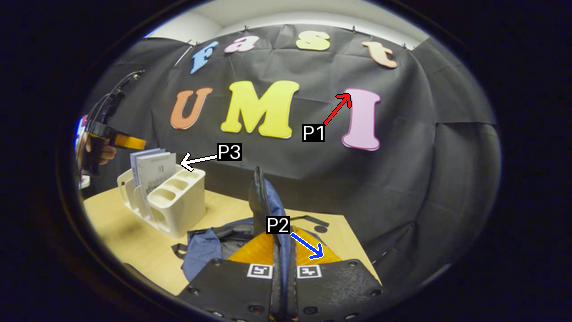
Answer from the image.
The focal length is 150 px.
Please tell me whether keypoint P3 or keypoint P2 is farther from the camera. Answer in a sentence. I'd go with keypoint P3.
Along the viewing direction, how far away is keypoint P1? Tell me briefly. Somewhere near 49.6 centimetres.
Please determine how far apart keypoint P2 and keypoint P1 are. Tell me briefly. Best guess: 65.2 centimetres.
